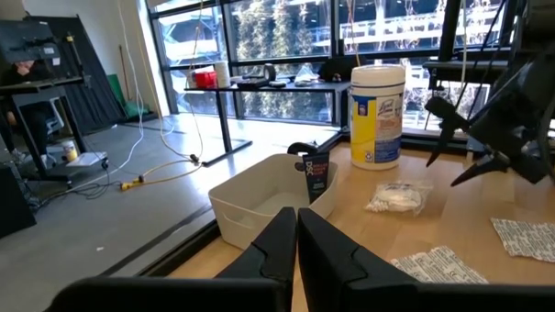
Q1. How much further along its pointing direction must the tool tip go to reach the level of the small dark tube @ (316,161)?
A1. 0.367m.

Q2. What's the lateral misalignment of the small dark tube @ (316,161) relative to the jaws?
A2. 0.069m to the right.

